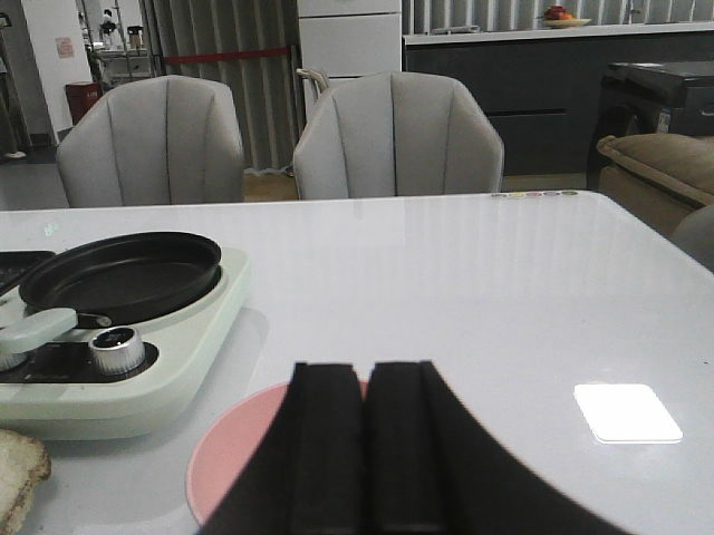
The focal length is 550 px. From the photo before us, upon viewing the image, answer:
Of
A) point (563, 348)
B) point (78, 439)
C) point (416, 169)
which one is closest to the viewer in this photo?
point (78, 439)

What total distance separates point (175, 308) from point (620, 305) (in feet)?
1.386

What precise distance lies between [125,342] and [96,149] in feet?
4.105

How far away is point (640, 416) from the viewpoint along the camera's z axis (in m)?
0.401

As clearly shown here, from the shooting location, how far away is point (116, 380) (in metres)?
0.366

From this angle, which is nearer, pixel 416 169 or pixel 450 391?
pixel 450 391

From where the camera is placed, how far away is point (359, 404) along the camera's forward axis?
98 millimetres

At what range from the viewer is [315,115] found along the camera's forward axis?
1314 millimetres

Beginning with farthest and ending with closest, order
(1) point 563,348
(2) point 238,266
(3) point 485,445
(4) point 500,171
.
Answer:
(4) point 500,171 > (2) point 238,266 > (1) point 563,348 > (3) point 485,445

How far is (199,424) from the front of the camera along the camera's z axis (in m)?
0.411

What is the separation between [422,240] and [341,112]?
0.698 m

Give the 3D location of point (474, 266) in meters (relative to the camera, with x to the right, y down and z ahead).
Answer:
(0.144, 0.015, 0.651)

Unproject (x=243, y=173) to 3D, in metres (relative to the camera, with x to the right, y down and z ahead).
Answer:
(-0.279, -0.207, 1.398)

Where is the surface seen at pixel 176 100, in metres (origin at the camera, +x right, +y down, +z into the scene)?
(-0.475, -0.414, 1.485)

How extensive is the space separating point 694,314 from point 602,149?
48.96 inches

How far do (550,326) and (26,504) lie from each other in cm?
43.2

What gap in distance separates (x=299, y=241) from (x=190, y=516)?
0.451m

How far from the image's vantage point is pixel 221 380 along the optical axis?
0.460 m

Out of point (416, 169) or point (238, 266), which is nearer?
point (238, 266)

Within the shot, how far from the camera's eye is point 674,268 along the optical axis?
624mm

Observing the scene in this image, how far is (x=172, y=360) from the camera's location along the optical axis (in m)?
0.388

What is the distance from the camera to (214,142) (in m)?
1.427

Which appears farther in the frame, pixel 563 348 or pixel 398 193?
pixel 398 193
